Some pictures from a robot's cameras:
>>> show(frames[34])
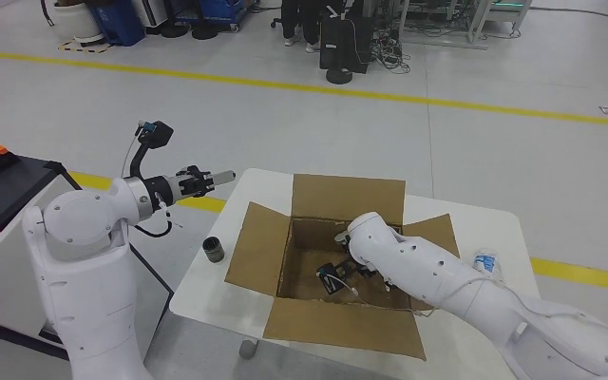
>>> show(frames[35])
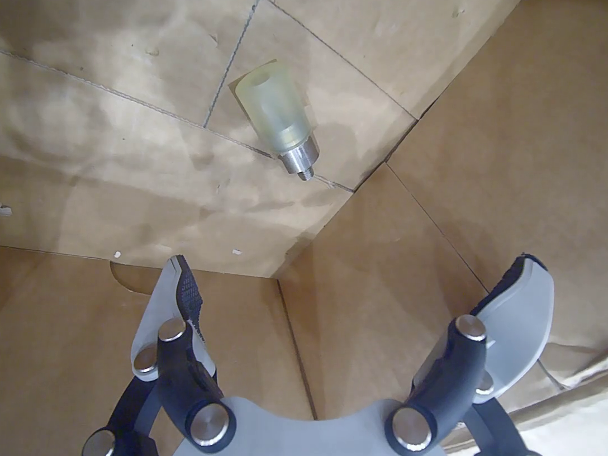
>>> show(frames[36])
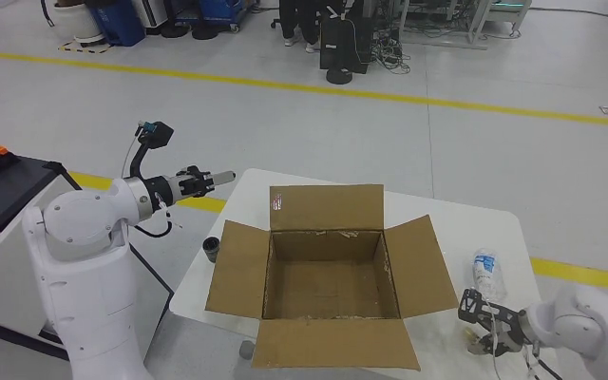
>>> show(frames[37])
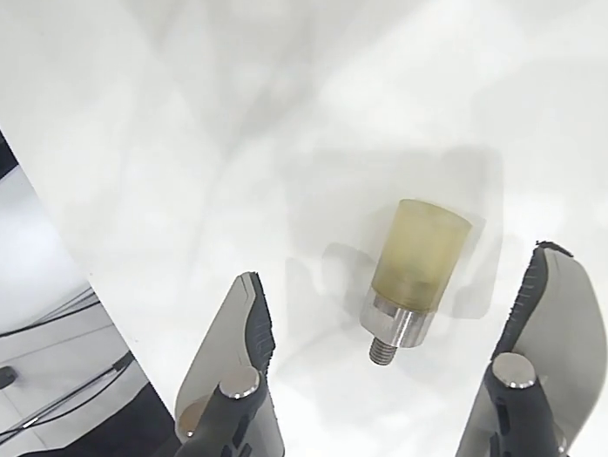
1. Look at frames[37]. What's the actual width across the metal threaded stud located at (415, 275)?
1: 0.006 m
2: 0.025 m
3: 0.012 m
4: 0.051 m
2
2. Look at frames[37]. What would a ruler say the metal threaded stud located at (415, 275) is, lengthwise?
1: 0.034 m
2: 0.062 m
2
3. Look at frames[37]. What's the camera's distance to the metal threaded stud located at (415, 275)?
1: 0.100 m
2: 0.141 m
2
